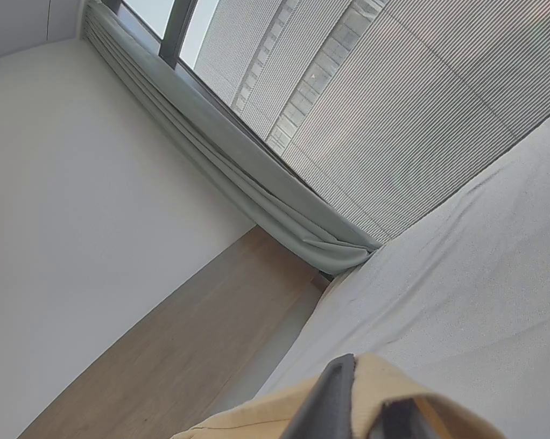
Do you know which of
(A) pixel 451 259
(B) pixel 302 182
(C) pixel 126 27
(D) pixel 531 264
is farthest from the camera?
(C) pixel 126 27

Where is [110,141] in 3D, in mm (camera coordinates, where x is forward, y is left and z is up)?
(1432, 901, 402)

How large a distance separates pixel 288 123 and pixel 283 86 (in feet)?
0.548

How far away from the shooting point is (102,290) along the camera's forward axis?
102.9cm

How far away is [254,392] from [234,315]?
1.014ft

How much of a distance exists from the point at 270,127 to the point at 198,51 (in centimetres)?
62.8

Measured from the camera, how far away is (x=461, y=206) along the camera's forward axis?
678mm

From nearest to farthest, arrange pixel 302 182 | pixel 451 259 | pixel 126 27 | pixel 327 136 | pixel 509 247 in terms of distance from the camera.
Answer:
pixel 509 247, pixel 451 259, pixel 327 136, pixel 302 182, pixel 126 27

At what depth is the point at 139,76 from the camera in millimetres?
1466

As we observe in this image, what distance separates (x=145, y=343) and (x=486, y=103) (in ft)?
4.801

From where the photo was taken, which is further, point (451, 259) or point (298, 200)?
point (298, 200)

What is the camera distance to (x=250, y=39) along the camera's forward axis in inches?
45.63

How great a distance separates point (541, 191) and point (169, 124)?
1597 mm

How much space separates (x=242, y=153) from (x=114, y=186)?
638 mm

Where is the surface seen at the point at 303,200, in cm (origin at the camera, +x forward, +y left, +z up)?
(123.2, -12.4, 8.3)

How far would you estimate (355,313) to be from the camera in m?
0.755

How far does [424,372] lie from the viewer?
326 millimetres

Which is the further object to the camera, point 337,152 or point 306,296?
point 306,296

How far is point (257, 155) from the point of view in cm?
125.7

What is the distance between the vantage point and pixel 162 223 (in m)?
1.297

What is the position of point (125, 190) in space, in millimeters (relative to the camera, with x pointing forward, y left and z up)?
(1316, 719, 132)

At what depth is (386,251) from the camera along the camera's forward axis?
99.6 centimetres

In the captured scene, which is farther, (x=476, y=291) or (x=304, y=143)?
(x=304, y=143)
